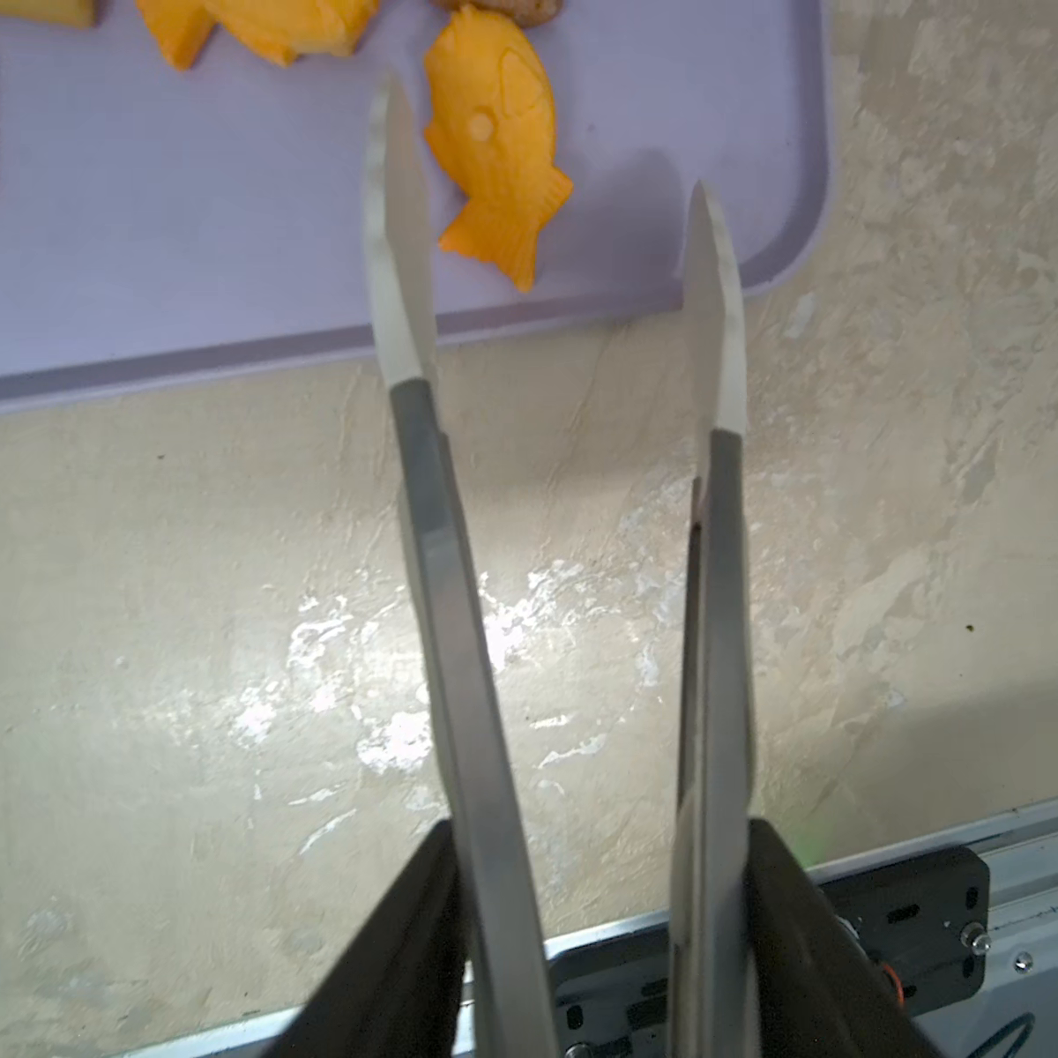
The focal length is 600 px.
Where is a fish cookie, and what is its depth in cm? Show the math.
Location: (493, 156)
Edges: (434, 156), (555, 139)
Size in pixels = sqrt((555 - 434)^2 + (156 - 139)^2) = 122 px
Physical size ≈ 3.3 cm
Depth = focal length * physical size / size in pixels = 600 * 3.3 / 122 = 16.2 cm
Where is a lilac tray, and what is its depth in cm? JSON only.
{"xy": [134, 273], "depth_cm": 16.4}
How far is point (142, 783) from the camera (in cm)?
19.0
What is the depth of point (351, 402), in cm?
18.3
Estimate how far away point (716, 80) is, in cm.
18.5
